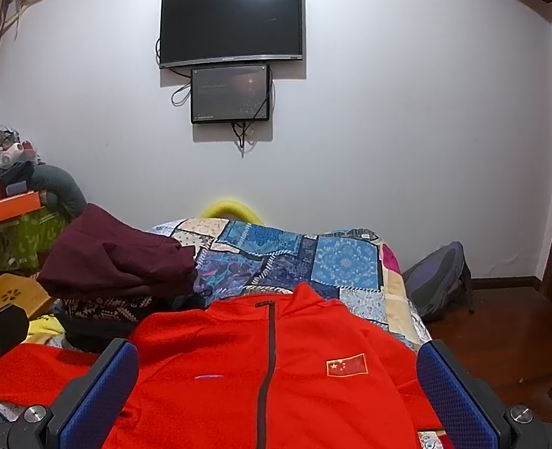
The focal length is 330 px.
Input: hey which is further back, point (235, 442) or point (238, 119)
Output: Point (238, 119).
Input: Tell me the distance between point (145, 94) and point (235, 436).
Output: Roughly 5.4 feet.
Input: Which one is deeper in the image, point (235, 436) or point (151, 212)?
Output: Point (151, 212).
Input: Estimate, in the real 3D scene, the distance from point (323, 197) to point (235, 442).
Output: Roughly 4.8 feet.
